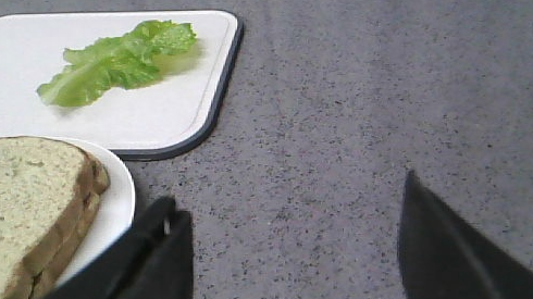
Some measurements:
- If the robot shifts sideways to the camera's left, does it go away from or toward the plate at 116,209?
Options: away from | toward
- toward
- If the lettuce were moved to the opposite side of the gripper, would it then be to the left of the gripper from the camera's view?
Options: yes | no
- no
